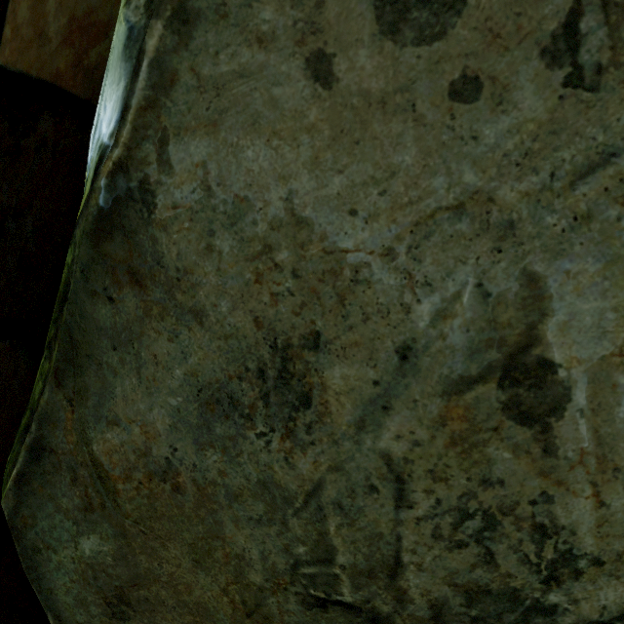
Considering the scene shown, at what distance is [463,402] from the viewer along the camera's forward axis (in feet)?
2.42

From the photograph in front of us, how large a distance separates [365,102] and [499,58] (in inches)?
10.9

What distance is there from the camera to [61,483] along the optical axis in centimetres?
105

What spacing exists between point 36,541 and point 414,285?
5.00ft

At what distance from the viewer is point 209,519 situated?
943 mm

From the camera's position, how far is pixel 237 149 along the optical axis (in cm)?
77

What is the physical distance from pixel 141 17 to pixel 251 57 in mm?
315

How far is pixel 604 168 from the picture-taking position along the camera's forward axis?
624mm

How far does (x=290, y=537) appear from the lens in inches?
35.0

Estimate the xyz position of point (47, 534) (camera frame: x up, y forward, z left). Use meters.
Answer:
(-0.77, 1.08, 0.92)

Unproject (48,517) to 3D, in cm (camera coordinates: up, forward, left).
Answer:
(-71, 108, 91)

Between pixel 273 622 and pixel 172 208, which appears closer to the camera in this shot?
pixel 172 208

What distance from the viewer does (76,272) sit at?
3.10 feet

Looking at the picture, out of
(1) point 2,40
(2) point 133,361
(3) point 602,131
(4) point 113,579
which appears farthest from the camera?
(1) point 2,40

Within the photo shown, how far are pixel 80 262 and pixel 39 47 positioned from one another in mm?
1171

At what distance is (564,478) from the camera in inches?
29.5

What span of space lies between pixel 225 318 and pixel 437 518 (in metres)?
0.74

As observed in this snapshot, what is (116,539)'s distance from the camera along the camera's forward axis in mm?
1022

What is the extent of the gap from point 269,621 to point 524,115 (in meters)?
1.50

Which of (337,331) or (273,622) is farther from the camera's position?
(273,622)

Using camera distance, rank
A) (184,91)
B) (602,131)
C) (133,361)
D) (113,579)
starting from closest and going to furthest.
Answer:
1. (602,131)
2. (184,91)
3. (133,361)
4. (113,579)

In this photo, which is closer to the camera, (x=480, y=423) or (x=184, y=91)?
(x=480, y=423)

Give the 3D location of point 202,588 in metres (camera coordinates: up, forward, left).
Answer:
(-0.87, 0.98, 0.35)
